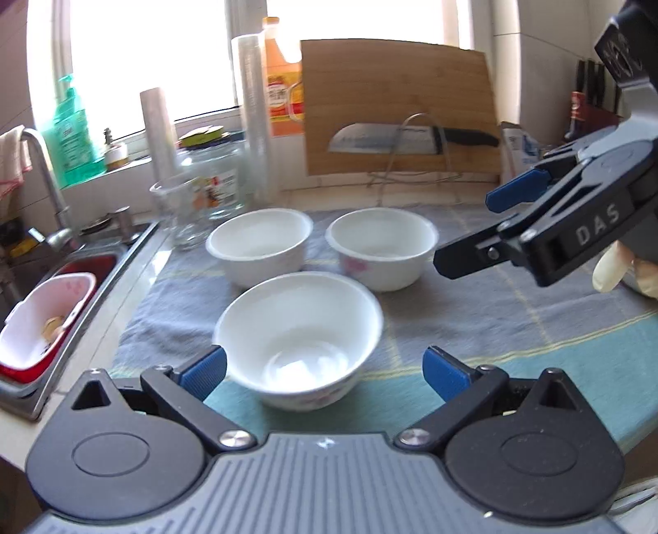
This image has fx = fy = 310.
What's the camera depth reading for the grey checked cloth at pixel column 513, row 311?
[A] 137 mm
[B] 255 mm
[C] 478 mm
[B]

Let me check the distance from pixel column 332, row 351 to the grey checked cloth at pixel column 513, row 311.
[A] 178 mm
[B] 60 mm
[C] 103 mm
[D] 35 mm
[A]

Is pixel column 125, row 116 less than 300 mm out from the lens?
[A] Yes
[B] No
[B]

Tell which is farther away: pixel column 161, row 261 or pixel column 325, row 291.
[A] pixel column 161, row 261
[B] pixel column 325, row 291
[A]

